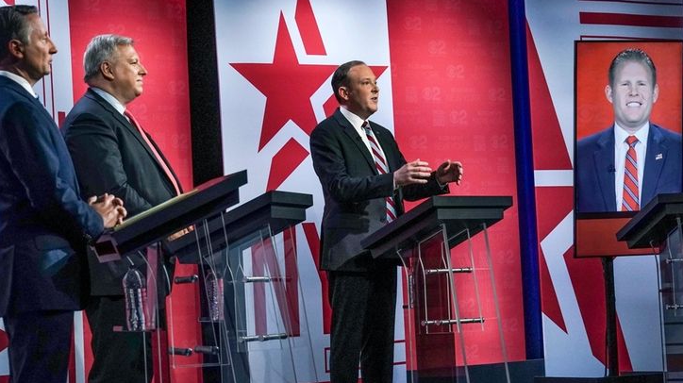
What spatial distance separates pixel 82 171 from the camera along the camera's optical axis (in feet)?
21.0

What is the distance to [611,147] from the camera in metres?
10.4

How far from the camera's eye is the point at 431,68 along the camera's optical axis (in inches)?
448

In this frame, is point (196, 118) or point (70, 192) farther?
point (196, 118)

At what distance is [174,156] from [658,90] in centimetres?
278

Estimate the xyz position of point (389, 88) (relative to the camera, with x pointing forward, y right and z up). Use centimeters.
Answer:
(1098, 28, 61)

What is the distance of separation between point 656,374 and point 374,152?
182 centimetres

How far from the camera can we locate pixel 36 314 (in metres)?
4.97

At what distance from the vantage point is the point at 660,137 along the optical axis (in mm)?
10410

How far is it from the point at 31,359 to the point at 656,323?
7.29 m

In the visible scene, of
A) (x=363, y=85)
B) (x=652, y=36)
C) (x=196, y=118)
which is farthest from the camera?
(x=652, y=36)

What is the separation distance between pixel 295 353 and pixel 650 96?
520 cm

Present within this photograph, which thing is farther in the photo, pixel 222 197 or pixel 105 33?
pixel 105 33

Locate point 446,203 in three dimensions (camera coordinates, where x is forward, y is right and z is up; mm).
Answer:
(6093, 345, -39)

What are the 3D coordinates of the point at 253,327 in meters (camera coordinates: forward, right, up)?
(5.53, -0.26, -0.41)

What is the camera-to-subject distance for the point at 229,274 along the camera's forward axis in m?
5.36

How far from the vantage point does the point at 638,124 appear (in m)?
10.5

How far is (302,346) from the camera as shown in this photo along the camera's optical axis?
19.5 feet

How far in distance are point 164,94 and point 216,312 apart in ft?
17.5

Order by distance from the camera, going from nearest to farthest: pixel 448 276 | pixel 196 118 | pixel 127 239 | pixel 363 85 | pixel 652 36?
pixel 127 239 < pixel 448 276 < pixel 363 85 < pixel 196 118 < pixel 652 36

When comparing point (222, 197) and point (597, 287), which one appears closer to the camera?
point (222, 197)

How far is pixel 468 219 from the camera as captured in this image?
243 inches

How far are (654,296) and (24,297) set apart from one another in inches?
285
